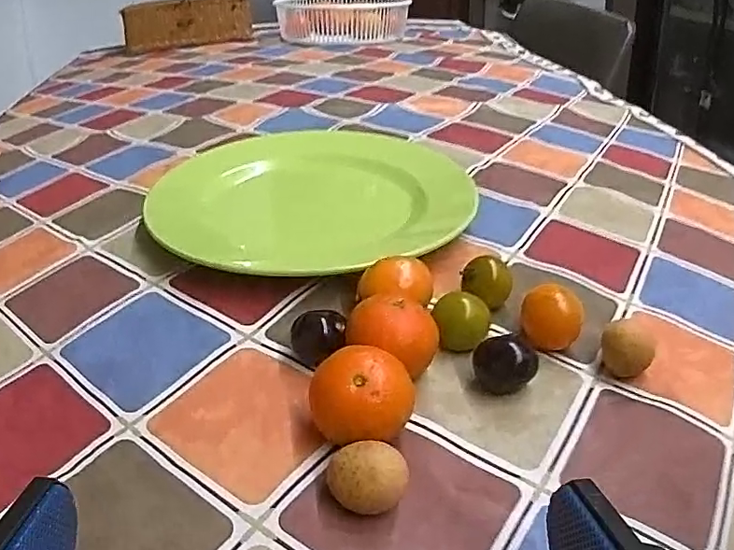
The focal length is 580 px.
Which way should the wicker box seen at (217, 16) slide to get closer to the centre of the photo, left or right?
Answer:
right
To protect a centred gripper from the wicker box seen at (217, 16), on which side should a bumper pad go, right or left?
Answer:
left
